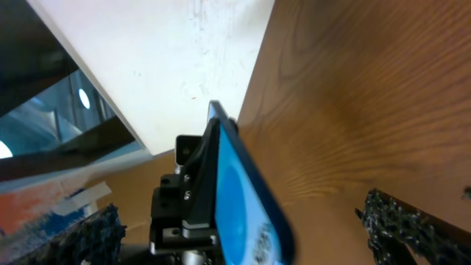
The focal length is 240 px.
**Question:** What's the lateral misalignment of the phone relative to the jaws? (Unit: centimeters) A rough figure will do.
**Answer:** 1 cm to the right or so.

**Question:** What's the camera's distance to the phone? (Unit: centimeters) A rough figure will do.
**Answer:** Its depth is about 11 cm.

